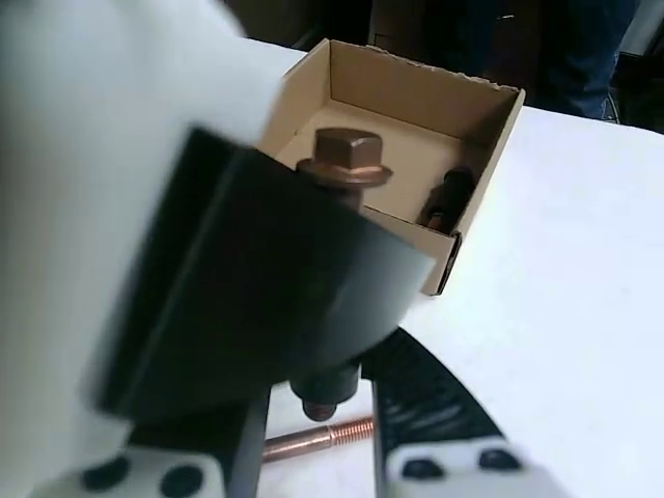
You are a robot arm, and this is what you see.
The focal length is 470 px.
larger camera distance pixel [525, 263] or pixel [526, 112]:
pixel [526, 112]
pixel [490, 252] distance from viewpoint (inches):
11.6
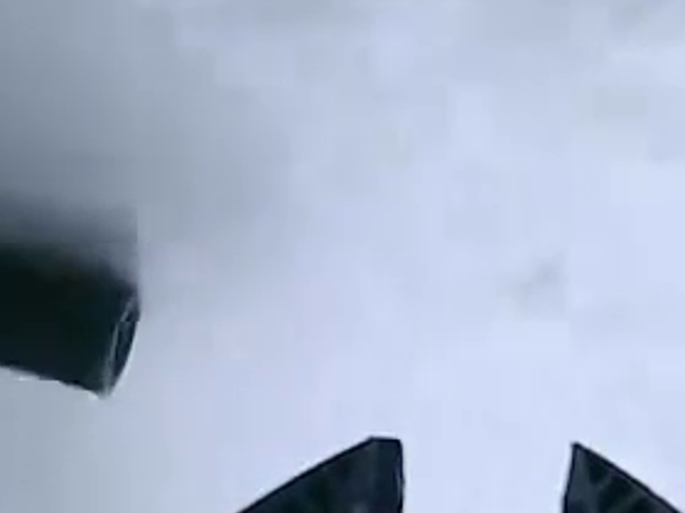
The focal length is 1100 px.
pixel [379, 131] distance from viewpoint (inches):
6.4
